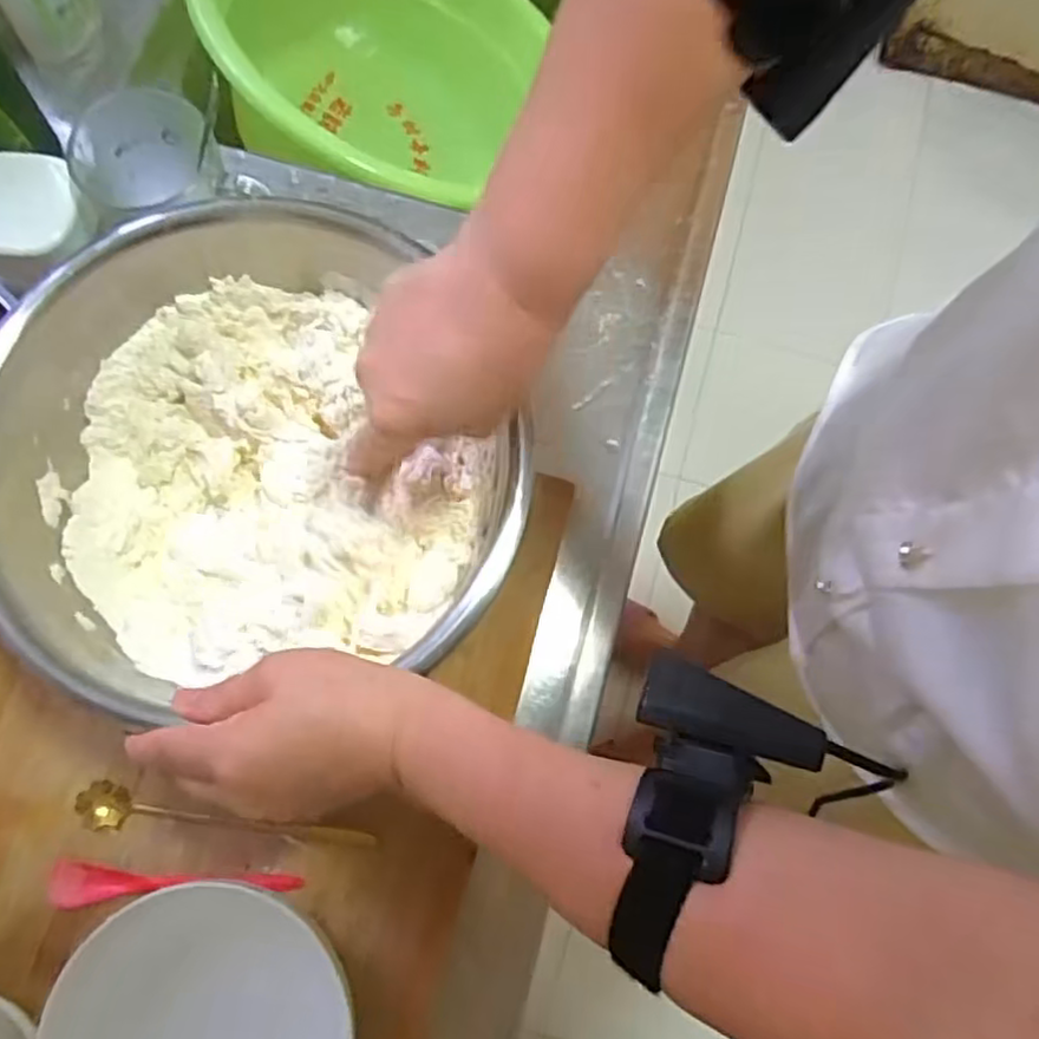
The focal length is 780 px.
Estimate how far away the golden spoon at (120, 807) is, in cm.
45.0
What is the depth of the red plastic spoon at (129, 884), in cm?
44.3
